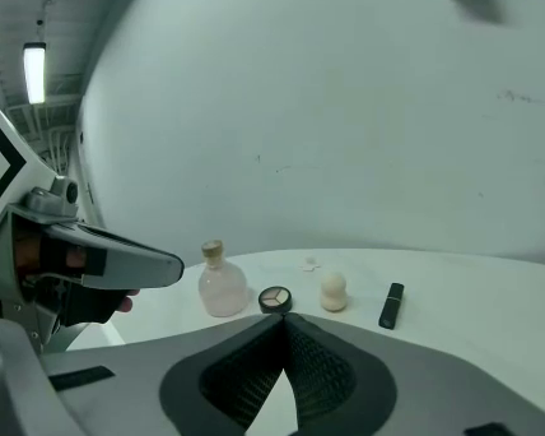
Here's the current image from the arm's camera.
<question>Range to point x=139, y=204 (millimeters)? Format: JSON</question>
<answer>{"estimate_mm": 1082}</answer>
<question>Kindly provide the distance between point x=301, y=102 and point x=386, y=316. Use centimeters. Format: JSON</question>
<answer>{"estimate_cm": 43.7}</answer>
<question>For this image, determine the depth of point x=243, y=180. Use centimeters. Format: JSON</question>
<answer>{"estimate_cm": 55.2}</answer>
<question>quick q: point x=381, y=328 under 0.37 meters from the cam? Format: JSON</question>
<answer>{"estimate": true}</answer>
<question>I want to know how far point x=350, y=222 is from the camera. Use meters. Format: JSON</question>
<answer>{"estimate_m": 0.413}</answer>
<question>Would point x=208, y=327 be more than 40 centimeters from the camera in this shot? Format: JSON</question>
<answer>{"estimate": false}</answer>
